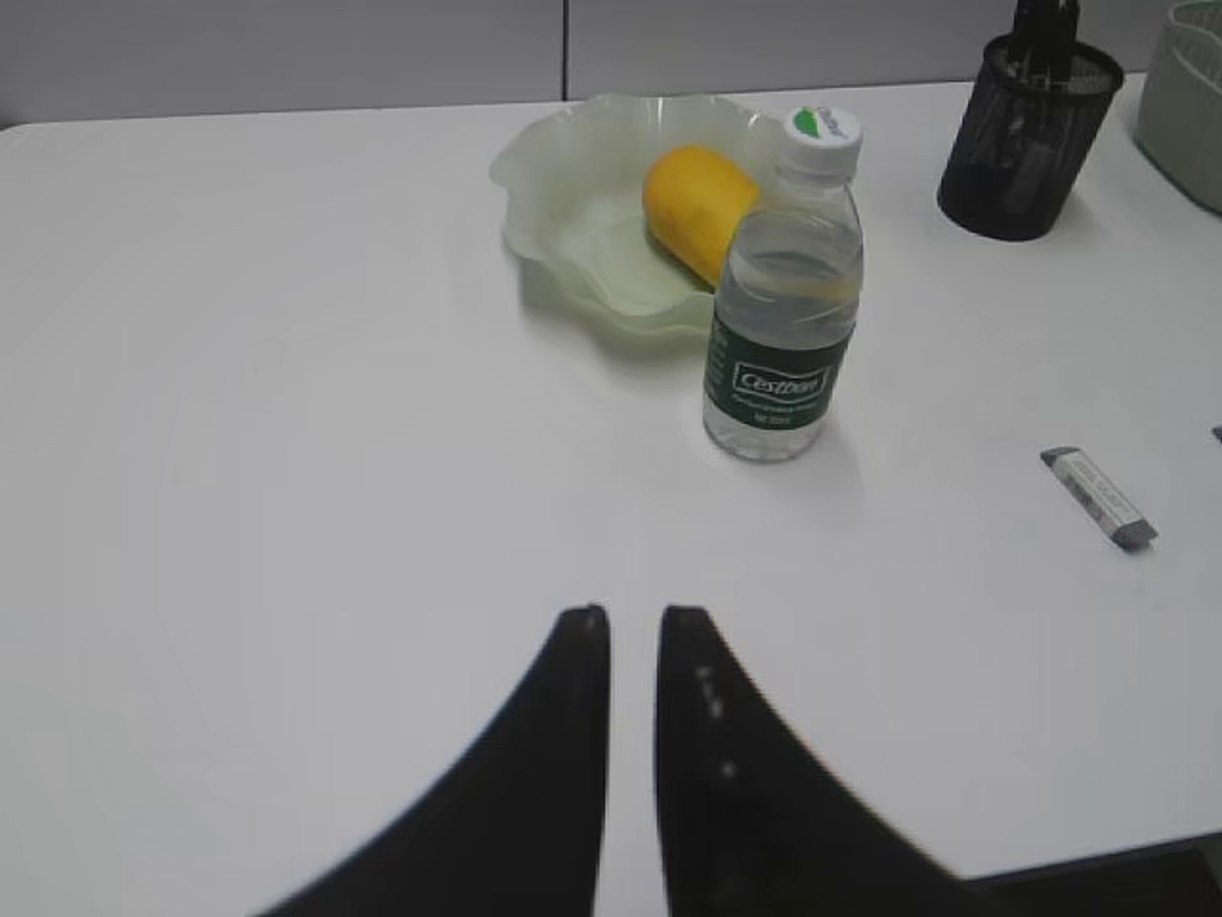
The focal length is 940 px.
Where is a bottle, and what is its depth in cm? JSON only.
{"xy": [787, 297], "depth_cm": 39.4}
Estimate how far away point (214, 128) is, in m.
0.65
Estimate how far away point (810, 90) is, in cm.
72.1
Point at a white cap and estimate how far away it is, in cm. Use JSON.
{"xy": [821, 148], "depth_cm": 35.2}
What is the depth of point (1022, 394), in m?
0.51
